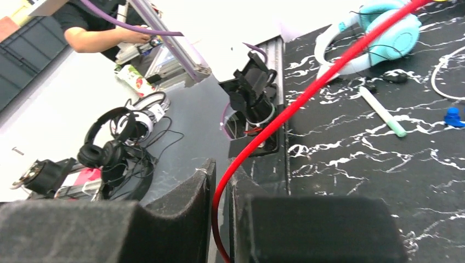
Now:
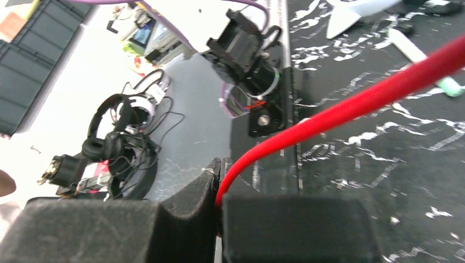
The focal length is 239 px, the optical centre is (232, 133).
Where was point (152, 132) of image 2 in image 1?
[148, 146]
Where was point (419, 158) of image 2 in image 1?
[379, 177]
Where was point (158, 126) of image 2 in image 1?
[155, 141]
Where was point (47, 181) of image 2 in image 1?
[23, 185]
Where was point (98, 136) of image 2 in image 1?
[95, 143]
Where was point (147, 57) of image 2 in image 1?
[147, 79]
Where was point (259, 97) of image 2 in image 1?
[257, 125]
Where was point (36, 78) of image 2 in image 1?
[16, 82]
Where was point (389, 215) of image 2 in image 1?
hidden
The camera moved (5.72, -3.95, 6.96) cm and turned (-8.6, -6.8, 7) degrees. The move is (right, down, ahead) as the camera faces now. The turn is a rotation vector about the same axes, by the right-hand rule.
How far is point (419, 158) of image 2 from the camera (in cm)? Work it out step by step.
Match in image 1: (379, 177)
Lens distortion: small
Without the rotation = (379, 177) rotated by (8.6, 6.8, -7) degrees = (422, 122)
Shift in y = 122 - 158 = -36 px
Pixels from centre = 122 - 133 = -11 px
Depth = (focal length · move down - pixels from centre · move ahead) / shift = (239 · (-3.95) - (-11) · 6.96) / (-36) = (-944.05 - (-76.56)) / (-36) = -867.49 / (-36) = 24.1 cm
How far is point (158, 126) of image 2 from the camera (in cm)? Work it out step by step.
Match in image 1: (155, 141)
Lens distortion: small
Without the rotation = (155, 141) rotated by (8.6, 6.8, -7) degrees = (184, 113)
Shift in x = 184 - 158 = 26 px
Pixels from centre = 184 - 232 = -48 px
Depth = (focal length · move right - pixels from centre · move ahead) / shift = (239 · 5.72 - (-48) · 6.96) / 26 = (1367.08 - (-334.08)) / 26 = 1701.16 / 26 = 65.4 cm
